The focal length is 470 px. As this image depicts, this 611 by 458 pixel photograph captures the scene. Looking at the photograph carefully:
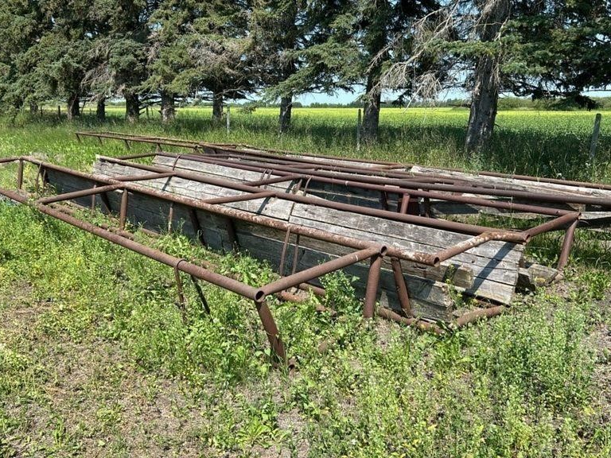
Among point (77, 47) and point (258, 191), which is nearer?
point (258, 191)

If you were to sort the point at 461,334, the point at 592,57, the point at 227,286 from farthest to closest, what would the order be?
1. the point at 592,57
2. the point at 461,334
3. the point at 227,286

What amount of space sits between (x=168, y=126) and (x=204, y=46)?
3474mm

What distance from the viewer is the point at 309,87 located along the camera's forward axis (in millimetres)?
13984

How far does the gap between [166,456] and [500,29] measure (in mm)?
9851

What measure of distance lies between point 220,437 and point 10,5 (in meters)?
28.2

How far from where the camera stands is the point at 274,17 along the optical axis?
15.2m

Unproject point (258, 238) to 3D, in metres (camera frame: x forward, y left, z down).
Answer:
(4.87, 0.49, 0.10)

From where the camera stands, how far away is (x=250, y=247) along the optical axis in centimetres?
500

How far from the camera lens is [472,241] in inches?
132

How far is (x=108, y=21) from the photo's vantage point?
20.1 m

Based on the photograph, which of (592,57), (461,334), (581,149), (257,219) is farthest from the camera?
(581,149)

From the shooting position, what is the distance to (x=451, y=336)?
3.35 m

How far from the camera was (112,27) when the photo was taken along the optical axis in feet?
65.7

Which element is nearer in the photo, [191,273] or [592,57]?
[191,273]

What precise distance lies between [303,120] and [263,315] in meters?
17.8

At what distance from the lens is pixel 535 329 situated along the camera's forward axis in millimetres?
3097

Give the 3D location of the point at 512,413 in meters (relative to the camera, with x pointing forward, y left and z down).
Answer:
(2.39, -1.05, 0.94)

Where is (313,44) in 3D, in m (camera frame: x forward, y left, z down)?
(15.15, -0.27, -5.91)

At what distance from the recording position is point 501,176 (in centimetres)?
698

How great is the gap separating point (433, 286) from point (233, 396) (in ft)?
5.42

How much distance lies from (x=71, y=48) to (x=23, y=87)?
3.51 metres

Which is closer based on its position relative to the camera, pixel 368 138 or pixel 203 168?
pixel 203 168
